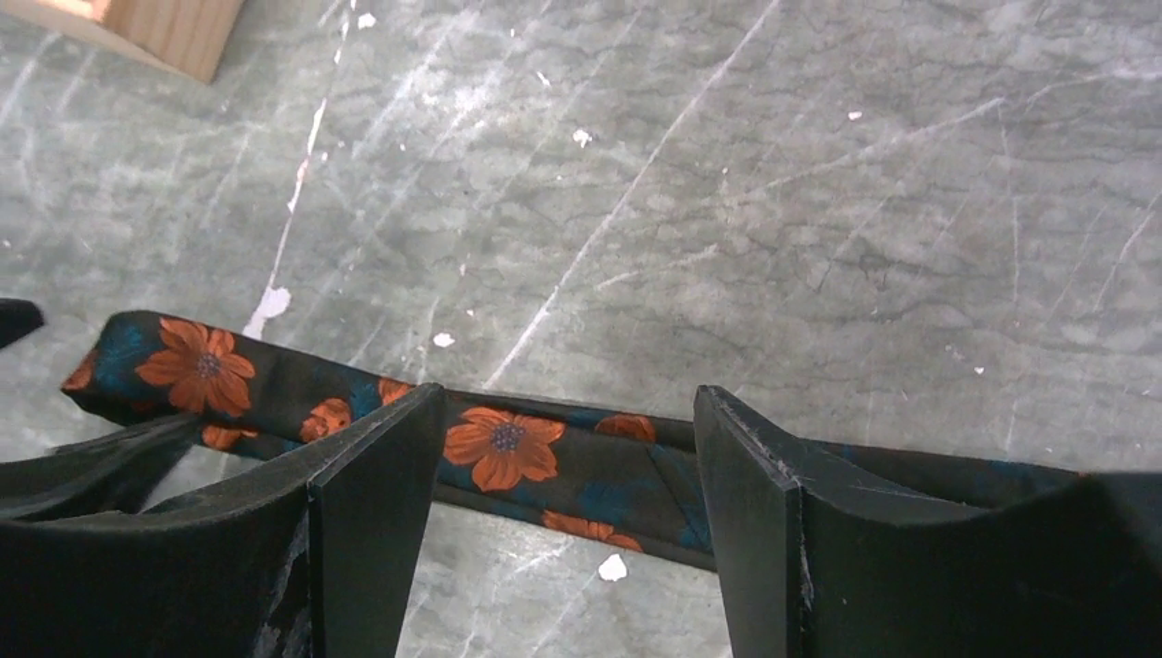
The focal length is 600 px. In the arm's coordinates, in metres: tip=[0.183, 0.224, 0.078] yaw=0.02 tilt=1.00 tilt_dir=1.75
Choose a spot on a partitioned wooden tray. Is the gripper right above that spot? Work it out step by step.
Partitioned wooden tray: pixel (167, 33)
Spot straight below the gripper: (623, 397)
Gap right in the image ≈ -0.181 m
Gap up in the image ≈ 0.148 m
Image right, in the arm's axes = (cos(yaw), sin(yaw)) = (cos(0.02), sin(0.02)) = (1.000, 0.020)
Image up, in the arm's axes = (-sin(yaw), cos(yaw)) = (-0.020, 1.000)
Move = gap right × image right + gap up × image up = -0.181 × (1.000, 0.020) + 0.148 × (-0.020, 1.000) = (-0.184, 0.144) m
Target = tip + move = (0.183, 0.224) + (-0.184, 0.144) = (-0.001, 0.368) m
Distance to move = √((-0.184)² + 0.144²) = 0.234 m
Lined up (within 0.02 m)? 0.234 ≥ 0.02, so no
